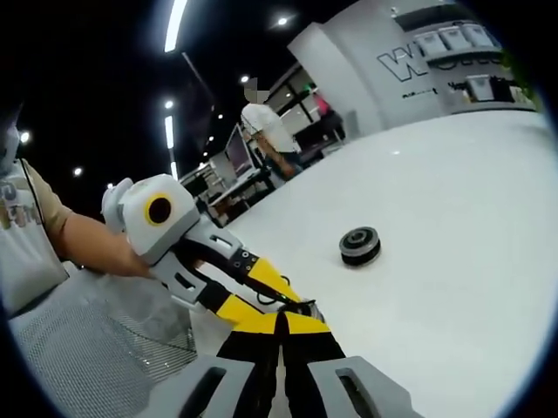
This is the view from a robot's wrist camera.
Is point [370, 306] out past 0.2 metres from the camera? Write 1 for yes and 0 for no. 0
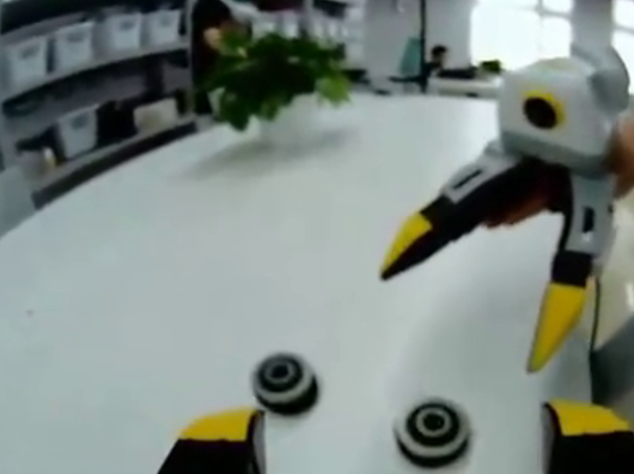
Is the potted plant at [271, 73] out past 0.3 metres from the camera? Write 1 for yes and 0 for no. 1
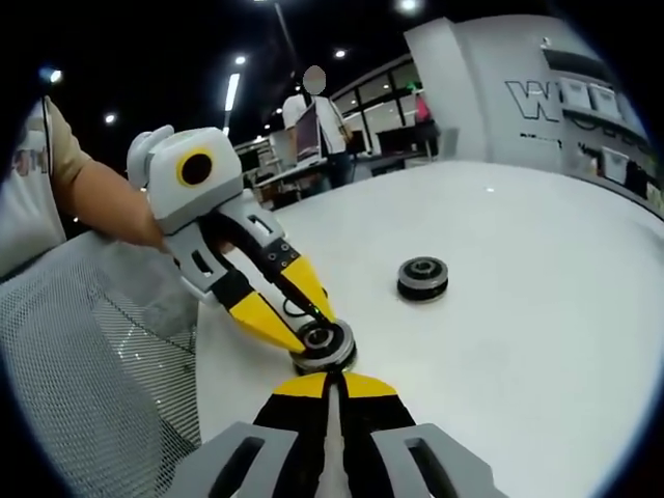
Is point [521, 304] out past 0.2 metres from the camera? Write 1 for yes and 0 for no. 0
